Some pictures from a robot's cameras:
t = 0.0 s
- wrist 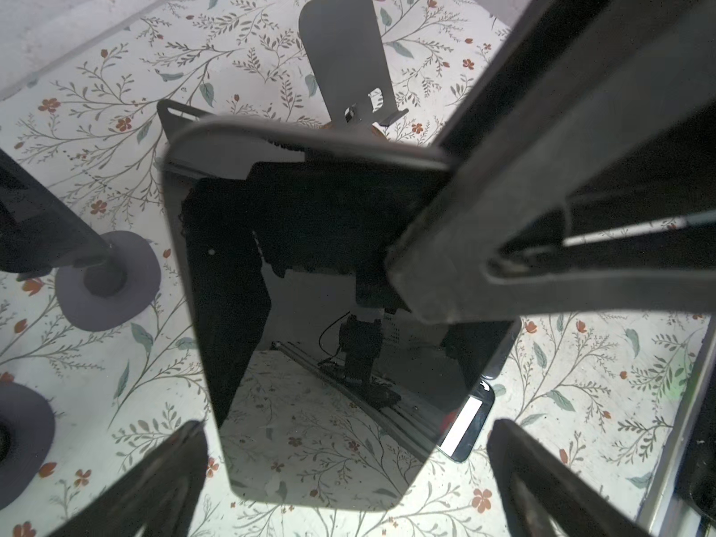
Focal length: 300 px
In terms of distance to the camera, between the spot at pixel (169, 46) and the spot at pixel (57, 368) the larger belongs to the spot at pixel (169, 46).
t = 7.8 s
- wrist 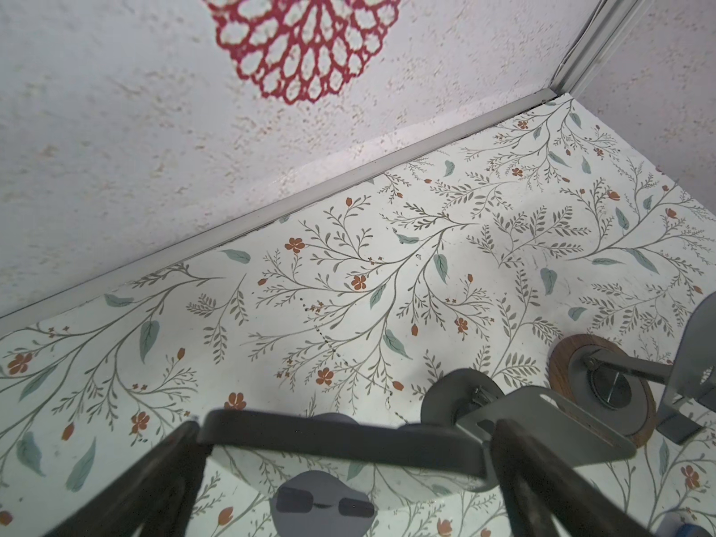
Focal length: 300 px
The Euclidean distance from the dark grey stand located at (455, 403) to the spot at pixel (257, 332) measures 6.9 inches.
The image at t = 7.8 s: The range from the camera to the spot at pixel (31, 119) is 6.8 inches.
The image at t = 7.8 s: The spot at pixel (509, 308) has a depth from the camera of 11.4 inches.
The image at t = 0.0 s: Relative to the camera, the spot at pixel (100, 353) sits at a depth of 9.7 inches.
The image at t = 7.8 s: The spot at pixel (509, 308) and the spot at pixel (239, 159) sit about 11.3 inches from each other.
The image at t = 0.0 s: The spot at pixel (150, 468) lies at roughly 2.8 inches from the camera.
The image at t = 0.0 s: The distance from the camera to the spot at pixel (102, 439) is 9.1 inches.
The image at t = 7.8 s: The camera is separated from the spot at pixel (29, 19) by 5.8 inches.
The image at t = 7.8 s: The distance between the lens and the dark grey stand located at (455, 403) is 9.8 inches.
